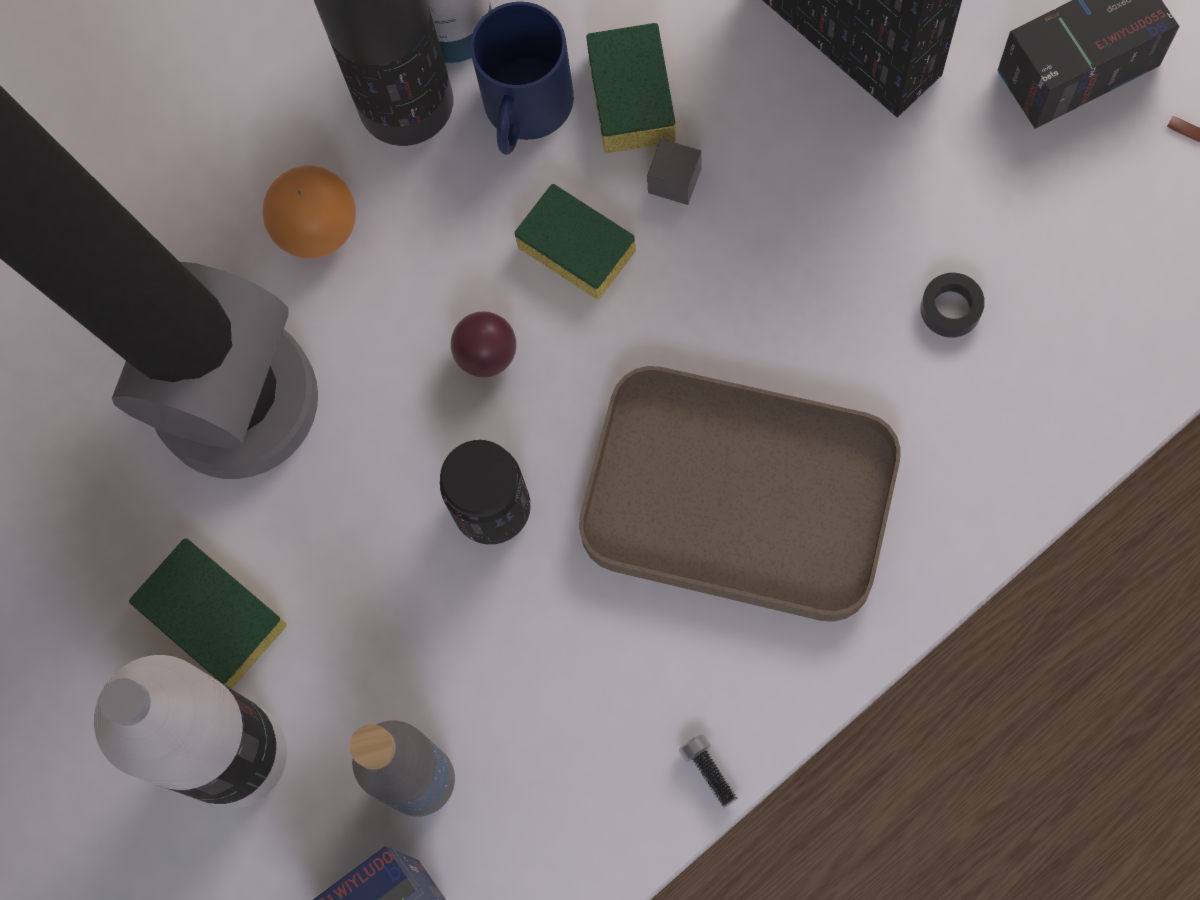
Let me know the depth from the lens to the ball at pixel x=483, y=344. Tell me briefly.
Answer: The ball at pixel x=483, y=344 sits about 1.57 meters away.
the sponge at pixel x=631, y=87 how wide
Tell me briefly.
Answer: About 0.06 meters.
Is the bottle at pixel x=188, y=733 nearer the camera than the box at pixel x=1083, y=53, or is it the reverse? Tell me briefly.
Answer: the bottle
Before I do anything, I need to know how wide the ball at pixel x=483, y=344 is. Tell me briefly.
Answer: About 0.05 meters across.
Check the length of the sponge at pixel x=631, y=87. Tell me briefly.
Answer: I'd say 0.11 meters.
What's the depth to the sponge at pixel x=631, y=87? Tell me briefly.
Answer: Roughly 1.64 meters.
